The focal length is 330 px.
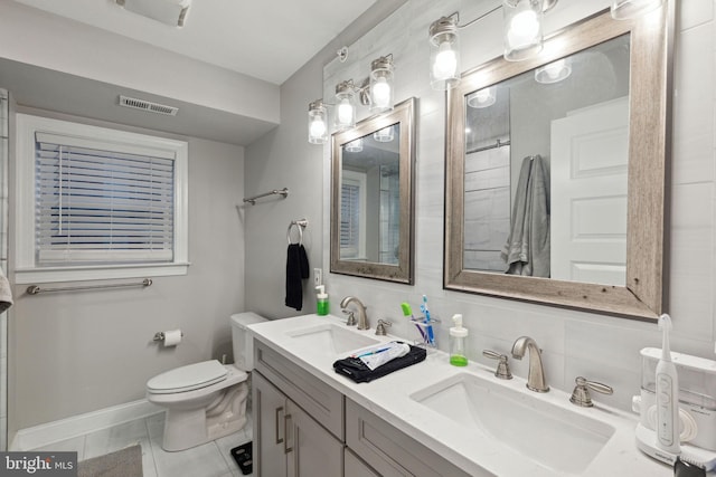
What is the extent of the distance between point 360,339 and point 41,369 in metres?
2.14

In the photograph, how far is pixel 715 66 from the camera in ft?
2.30

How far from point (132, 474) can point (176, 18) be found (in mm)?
2381

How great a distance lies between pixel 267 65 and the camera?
2107 millimetres

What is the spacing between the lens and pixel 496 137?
1.10 metres

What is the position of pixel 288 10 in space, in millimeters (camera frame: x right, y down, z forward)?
(-347, -1133, 1626)

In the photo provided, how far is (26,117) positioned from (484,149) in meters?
2.68

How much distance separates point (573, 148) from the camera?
91 cm

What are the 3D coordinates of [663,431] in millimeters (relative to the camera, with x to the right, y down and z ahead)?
(592, 374, 633)

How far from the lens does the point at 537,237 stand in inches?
39.1

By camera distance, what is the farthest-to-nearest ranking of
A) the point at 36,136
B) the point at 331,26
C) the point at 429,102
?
1. the point at 36,136
2. the point at 331,26
3. the point at 429,102

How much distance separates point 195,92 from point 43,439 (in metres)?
2.38

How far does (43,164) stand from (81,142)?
257mm

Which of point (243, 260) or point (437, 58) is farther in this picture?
point (243, 260)

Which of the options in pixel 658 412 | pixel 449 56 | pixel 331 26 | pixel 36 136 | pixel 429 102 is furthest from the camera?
pixel 36 136

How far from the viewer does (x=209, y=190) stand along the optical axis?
2.72 meters

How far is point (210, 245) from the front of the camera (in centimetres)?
273

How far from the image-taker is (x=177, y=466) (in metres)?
1.88

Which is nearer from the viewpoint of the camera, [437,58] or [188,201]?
[437,58]

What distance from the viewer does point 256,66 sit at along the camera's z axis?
212cm

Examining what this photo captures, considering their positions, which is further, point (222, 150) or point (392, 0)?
point (222, 150)

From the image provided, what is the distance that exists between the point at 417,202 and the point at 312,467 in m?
1.06

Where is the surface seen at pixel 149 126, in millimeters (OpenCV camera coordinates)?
(-1528, -819, 2398)
